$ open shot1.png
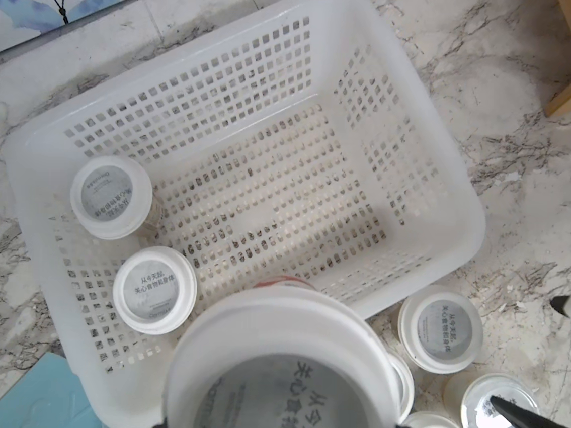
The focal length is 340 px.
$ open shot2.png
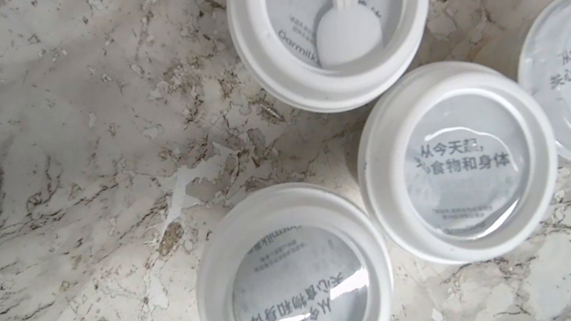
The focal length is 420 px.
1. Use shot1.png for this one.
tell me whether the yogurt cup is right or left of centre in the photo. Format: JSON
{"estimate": "left"}
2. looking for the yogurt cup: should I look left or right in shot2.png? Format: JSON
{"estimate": "right"}
